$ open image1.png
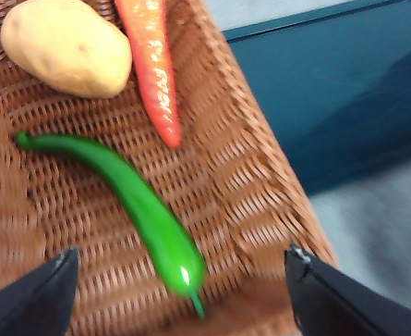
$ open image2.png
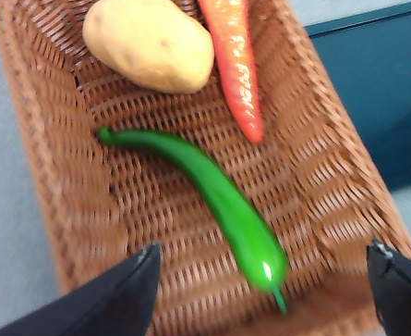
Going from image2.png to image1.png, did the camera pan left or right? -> right
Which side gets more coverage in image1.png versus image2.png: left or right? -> right
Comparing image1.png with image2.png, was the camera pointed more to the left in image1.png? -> no
